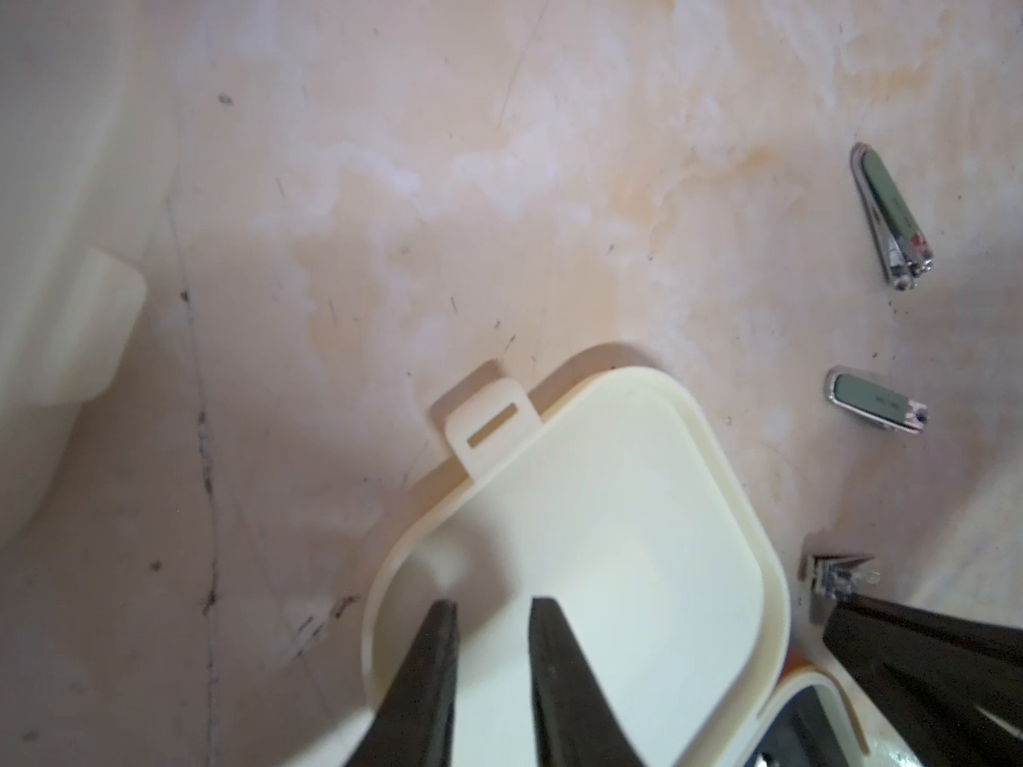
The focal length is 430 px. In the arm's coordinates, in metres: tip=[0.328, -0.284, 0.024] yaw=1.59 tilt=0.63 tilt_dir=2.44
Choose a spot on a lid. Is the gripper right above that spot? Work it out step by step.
Lid: at (602, 532)
Going straight down, the gripper lands at: (479, 610)
Gap right in the picture ≈ 0.034 m
Gap up in the picture ≈ 0.012 m
Picture right, in the arm's axes = (cos(yaw), sin(yaw)) = (cos(1.59), sin(1.59)) = (-0.019, 1.000)
Picture up, in the arm's axes = (-sin(yaw), cos(yaw)) = (-1.000, -0.019)
Move = gap right × picture right + gap up × picture up = 0.034 × (-0.019, 1.000) + 0.012 × (-1.000, -0.019) = (-0.013, 0.034) m
New position = tip + move = (0.328, -0.284) + (-0.013, 0.034) = (0.315, -0.250) m
Distance to move = √((-0.013)² + 0.034²) = 0.036 m
Lined up (within 0.02 m)? 0.036 ≥ 0.02, so no
